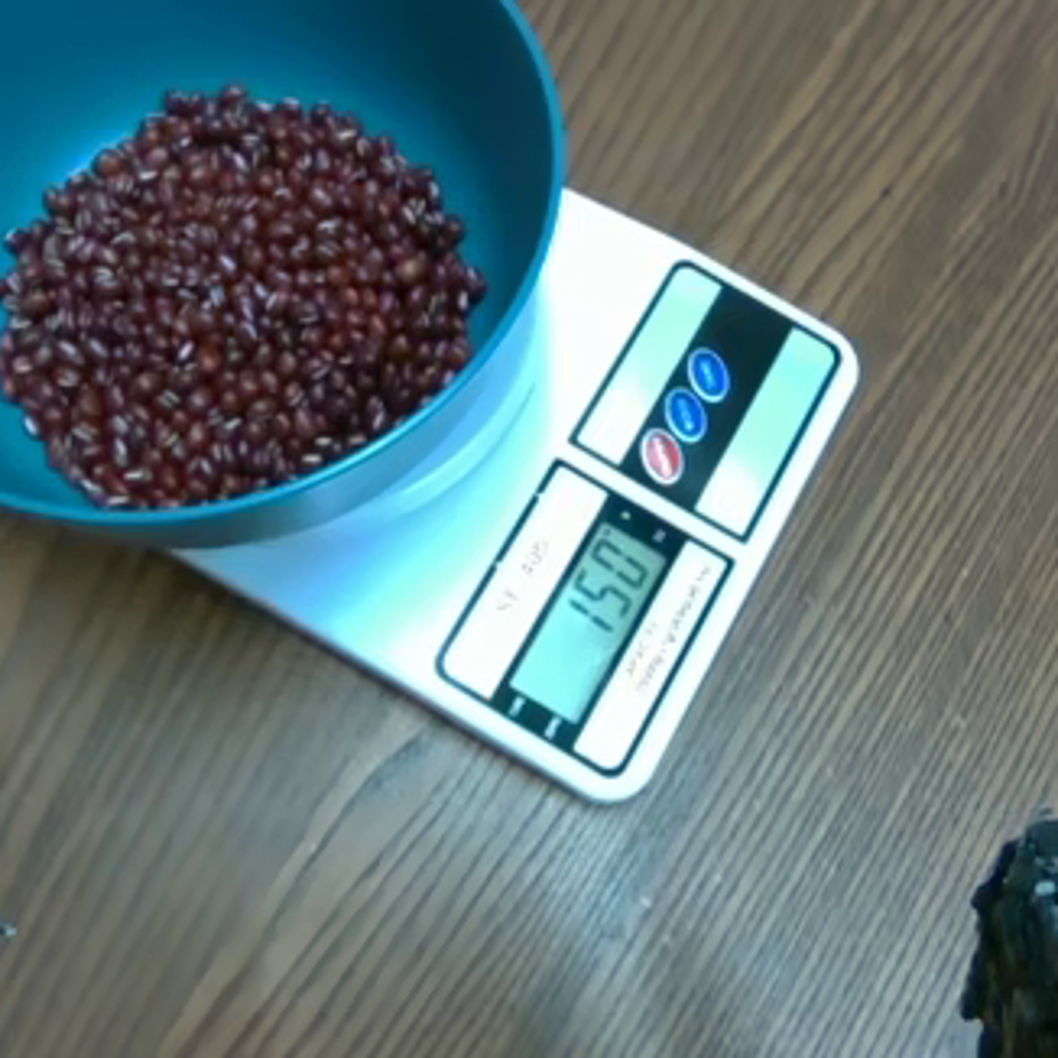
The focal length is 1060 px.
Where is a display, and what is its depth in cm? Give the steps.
Position in the image: (608, 585)
Edges: (543, 704), (635, 536)
Size in the image = sqrt((635 - 543)^2 + (704 - 536)^2) = 192 px
Real size: about 5.1 cm
Depth = focal length * real size / size in the image = 1060 * 5.1 / 192 = 28.2 cm
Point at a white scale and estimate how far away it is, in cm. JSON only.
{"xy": [530, 585], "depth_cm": 27.7}
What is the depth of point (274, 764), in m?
0.284
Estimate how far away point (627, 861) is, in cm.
27.4
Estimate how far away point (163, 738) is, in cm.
28.7
